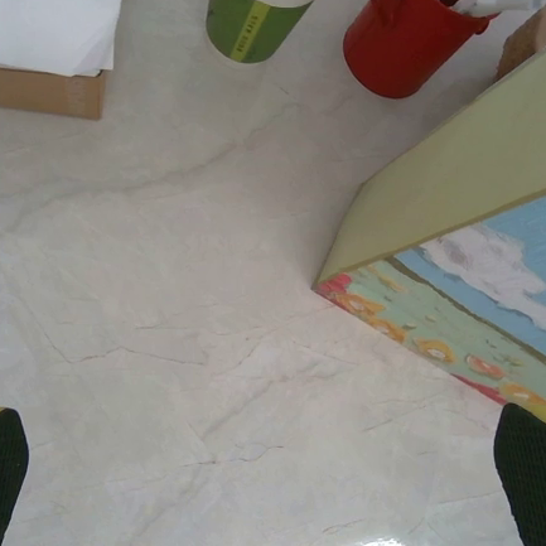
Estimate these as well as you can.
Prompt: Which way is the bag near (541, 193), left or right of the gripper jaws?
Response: right

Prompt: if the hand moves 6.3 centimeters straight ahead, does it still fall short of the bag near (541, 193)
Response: yep

